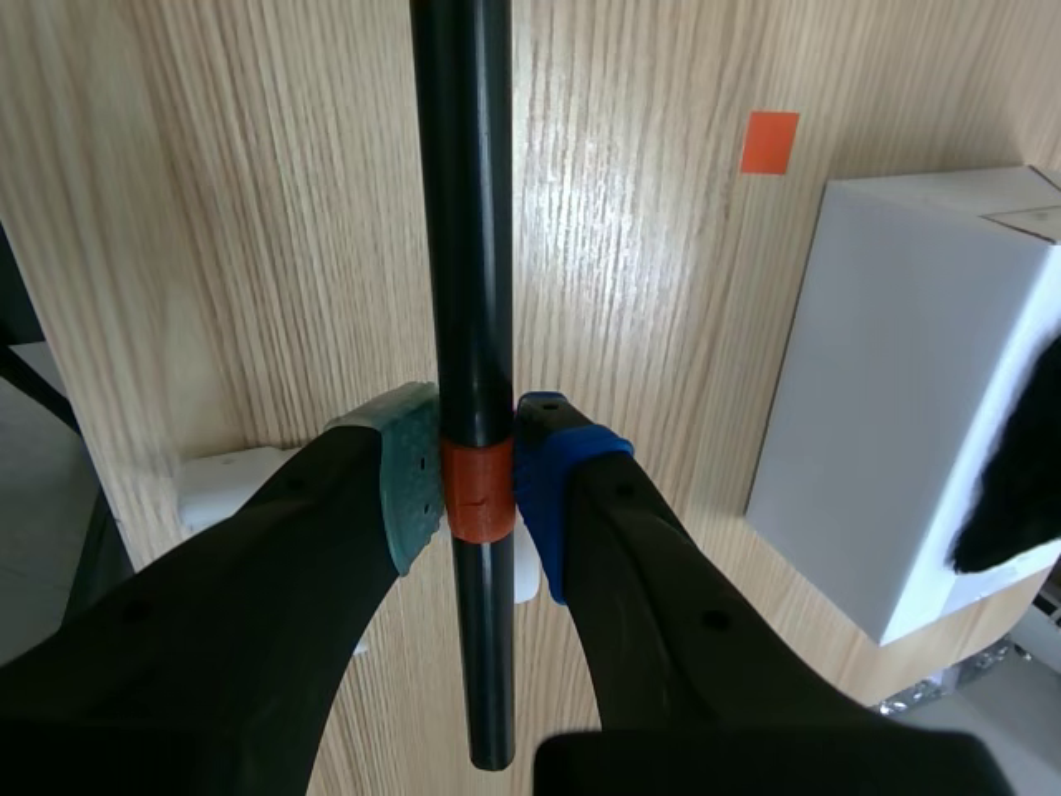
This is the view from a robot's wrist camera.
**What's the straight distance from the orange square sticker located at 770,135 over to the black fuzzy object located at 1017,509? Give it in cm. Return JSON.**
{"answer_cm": 15.0}

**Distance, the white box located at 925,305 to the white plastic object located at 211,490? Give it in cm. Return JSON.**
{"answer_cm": 21.1}

